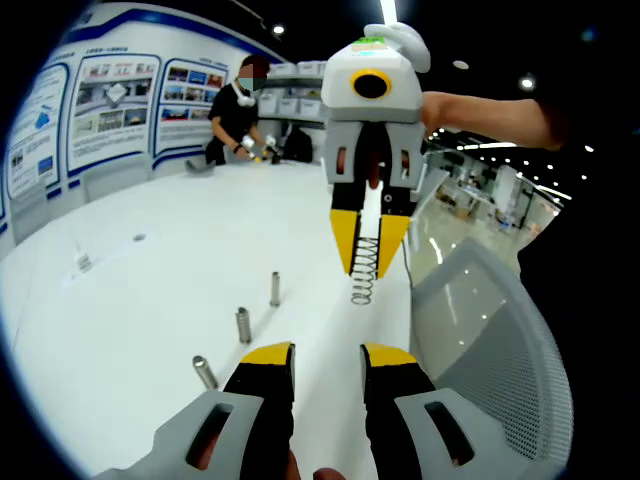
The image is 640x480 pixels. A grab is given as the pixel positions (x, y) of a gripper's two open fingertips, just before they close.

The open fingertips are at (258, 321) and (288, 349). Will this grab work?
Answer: No

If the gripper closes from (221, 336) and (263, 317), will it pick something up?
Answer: Yes

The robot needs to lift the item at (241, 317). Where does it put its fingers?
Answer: [[225, 326], [261, 328]]

